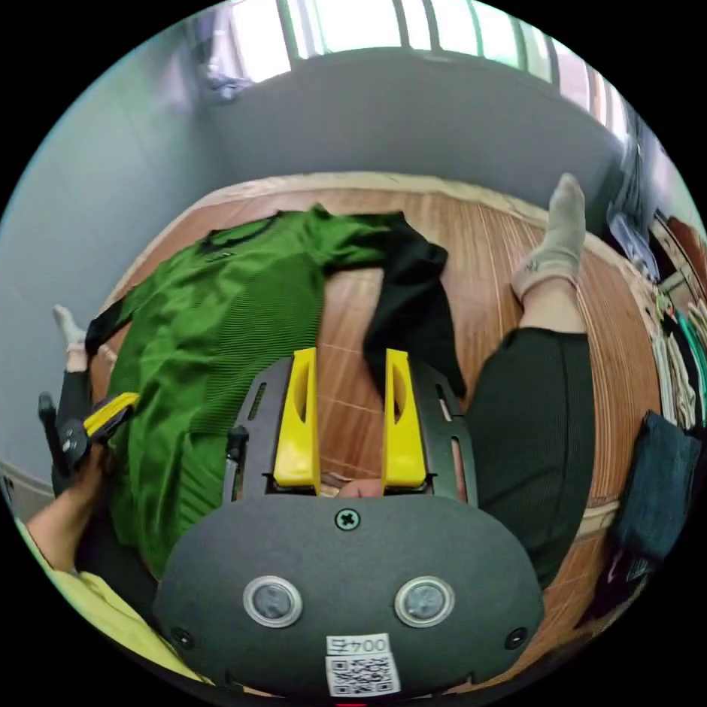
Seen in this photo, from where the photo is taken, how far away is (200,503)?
19.3 cm

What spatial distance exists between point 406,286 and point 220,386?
1.044 feet

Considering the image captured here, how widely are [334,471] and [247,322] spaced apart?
0.867ft

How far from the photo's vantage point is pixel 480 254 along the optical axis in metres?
0.354

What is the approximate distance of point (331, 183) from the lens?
56.9cm

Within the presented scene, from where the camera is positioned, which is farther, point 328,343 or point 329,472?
point 328,343

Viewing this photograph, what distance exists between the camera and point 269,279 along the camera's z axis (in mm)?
366

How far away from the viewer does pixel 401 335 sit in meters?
0.283

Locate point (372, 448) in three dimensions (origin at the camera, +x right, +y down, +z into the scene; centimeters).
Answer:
(2.2, 10.9, 22.7)

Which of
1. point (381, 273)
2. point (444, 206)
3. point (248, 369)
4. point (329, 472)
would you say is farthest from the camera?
point (444, 206)

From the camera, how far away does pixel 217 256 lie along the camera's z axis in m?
0.440

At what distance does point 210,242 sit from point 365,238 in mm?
466

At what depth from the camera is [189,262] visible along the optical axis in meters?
0.464

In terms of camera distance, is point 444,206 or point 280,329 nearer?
point 280,329

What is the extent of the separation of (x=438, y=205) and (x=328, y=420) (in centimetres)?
56.5

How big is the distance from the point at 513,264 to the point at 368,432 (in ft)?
1.409

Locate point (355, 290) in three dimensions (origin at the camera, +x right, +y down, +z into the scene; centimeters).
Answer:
(0.3, -10.1, 33.2)

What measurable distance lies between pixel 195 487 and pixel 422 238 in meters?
0.537

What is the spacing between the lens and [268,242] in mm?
427

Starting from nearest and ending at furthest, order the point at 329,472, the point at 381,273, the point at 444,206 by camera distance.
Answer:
1. the point at 329,472
2. the point at 381,273
3. the point at 444,206

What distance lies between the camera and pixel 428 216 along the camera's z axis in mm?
421

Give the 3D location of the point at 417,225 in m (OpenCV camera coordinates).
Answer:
(0.139, -0.283, 0.406)

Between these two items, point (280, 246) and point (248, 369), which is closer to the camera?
point (248, 369)
